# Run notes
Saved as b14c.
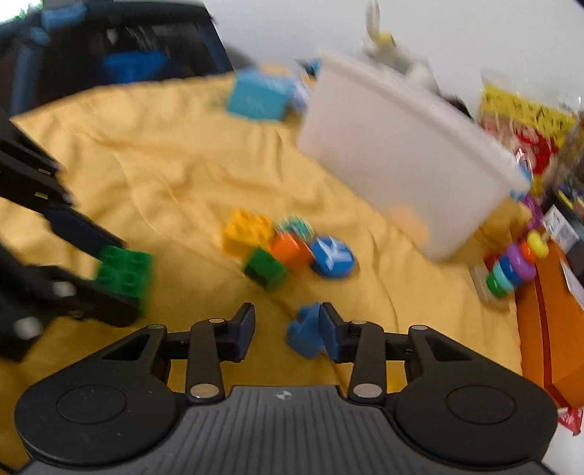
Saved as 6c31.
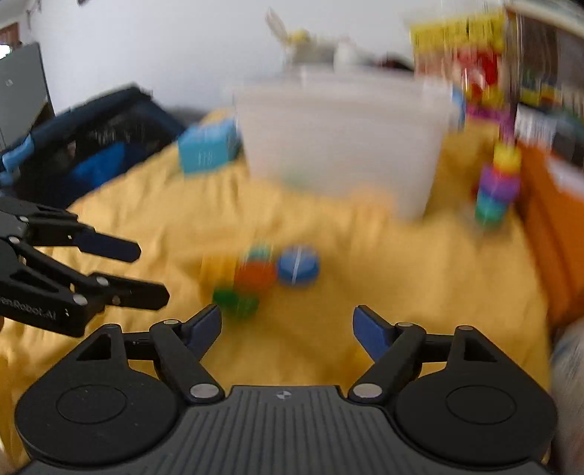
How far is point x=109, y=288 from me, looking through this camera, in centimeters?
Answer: About 12.7cm
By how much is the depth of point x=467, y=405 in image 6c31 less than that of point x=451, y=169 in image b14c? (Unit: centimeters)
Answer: 18.7cm
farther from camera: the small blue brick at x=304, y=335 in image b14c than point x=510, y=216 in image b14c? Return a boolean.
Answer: False
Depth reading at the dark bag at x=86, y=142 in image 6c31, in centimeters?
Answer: About 63.6cm
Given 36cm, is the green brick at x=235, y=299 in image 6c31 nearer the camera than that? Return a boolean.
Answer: True
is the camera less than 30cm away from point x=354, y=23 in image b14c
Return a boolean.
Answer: False
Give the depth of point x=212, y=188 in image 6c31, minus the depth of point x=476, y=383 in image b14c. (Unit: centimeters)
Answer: 32.0cm
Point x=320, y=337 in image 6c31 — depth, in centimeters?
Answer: About 19.1cm
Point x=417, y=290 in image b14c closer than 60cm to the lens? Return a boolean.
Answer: True
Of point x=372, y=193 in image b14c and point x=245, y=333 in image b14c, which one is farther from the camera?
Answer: Point x=372, y=193 in image b14c
